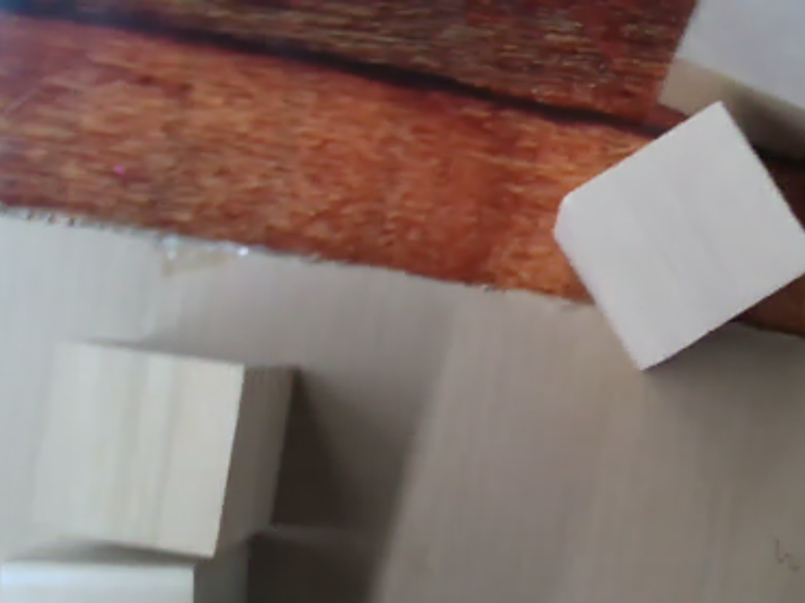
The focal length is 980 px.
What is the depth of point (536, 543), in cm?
36.7
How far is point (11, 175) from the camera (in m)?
0.365
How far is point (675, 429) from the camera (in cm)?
36.7
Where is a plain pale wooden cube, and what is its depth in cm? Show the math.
Pixel: (682, 238)
Endpoints: (631, 157), (732, 317)
Size in the image = √((732 − 631)² + (317 − 157)²) = 189 px
Actual size ≈ 5.9 cm
Distance from the camera = focal length × actual size / size in the image = 980 × 5.9 / 189 = 30.6 cm
